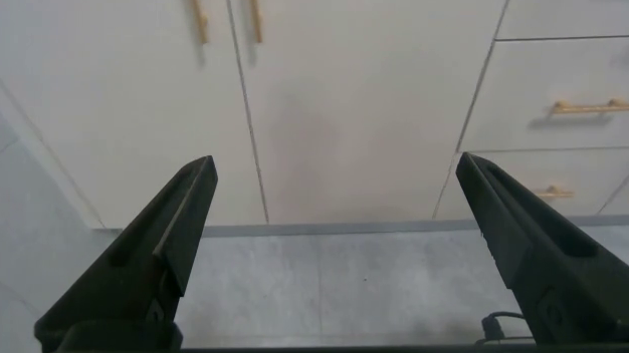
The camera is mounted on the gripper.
**What depth does the camera see the door handles @ (200, 15) at?**
That's 450 mm.

**What depth does the camera see the surface at (192, 325) at?**
That's 711 mm.

**What depth does the camera see the floor @ (326, 286) at?**
That's 776 mm.

**What depth does the camera see the surface at (370, 248) at?**
That's 857 mm.

**What depth does the camera see the surface at (574, 130) at?**
That's 632 mm.

